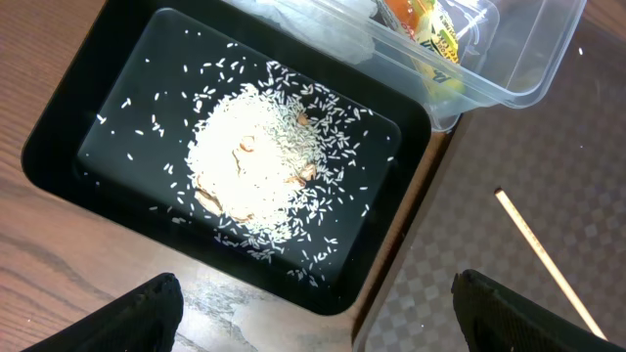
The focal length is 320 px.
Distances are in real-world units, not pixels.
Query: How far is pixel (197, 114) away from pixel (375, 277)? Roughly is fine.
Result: Close to 22 centimetres.
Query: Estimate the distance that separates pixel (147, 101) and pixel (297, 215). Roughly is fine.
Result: It's about 16 centimetres.
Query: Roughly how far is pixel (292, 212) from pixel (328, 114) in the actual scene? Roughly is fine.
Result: Close to 9 centimetres.
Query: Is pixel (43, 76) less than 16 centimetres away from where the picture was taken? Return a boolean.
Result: false
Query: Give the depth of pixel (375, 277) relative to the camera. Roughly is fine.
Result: That's 29 centimetres.
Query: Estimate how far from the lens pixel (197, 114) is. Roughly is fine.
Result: 28 centimetres, roughly.
